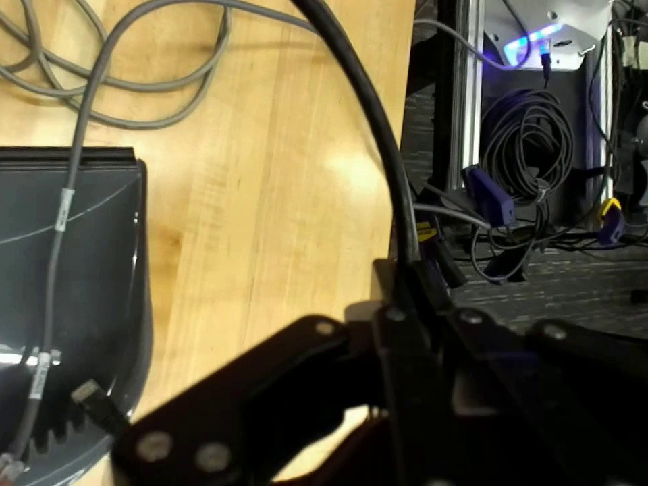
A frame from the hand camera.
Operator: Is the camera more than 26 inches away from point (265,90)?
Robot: No.
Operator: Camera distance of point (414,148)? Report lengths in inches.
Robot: That's 64.2 inches.
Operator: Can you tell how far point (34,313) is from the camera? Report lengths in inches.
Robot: It's about 12.0 inches away.
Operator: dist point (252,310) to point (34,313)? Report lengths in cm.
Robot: About 14.6 centimetres apart.
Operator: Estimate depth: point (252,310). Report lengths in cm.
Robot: I'd estimate 38.2 centimetres.
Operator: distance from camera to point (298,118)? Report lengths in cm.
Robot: About 40.9 centimetres.
